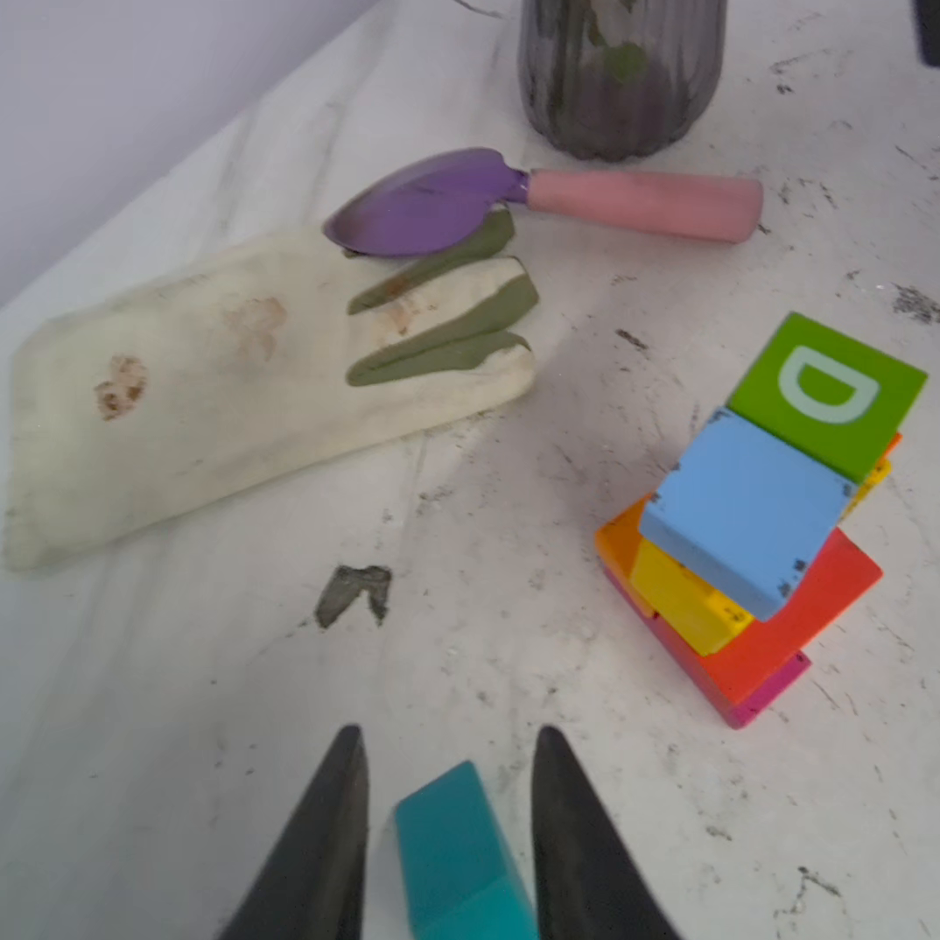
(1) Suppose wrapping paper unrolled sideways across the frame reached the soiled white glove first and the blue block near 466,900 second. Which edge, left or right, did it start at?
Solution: Left.
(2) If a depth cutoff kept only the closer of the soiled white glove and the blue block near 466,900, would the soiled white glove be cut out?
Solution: Yes.
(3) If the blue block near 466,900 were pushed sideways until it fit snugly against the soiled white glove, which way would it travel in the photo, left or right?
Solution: Left.
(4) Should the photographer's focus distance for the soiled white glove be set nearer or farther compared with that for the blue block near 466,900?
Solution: Farther.
